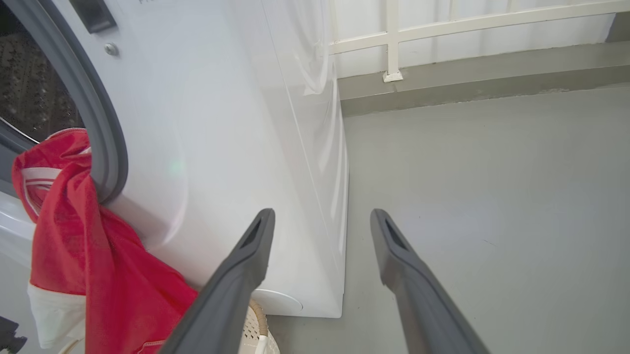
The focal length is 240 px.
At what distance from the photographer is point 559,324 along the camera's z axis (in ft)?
1.042

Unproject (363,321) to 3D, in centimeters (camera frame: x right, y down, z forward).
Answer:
(8.3, 23.8, 38.5)

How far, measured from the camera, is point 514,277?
0.381 m

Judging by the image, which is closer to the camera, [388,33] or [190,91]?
[190,91]

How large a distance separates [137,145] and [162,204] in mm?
76

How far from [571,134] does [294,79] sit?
0.780 metres

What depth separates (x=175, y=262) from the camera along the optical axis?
0.309 metres

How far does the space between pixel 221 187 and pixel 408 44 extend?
3.035 ft

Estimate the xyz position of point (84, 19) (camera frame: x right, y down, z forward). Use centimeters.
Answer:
(-14.1, -9.7, 14.0)

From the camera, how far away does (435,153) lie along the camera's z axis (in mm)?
649

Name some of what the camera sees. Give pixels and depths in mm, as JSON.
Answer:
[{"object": "white rail", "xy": [393, 39], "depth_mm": 772}, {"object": "hanging clothes", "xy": [89, 255], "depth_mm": 226}]

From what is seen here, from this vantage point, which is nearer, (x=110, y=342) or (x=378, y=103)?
(x=110, y=342)

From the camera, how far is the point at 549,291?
352 mm

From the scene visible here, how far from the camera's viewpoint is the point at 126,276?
263 mm

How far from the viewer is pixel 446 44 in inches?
33.54

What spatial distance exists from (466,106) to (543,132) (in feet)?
0.724

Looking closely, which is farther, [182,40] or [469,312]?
[469,312]

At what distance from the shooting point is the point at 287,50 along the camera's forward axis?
18.7 centimetres
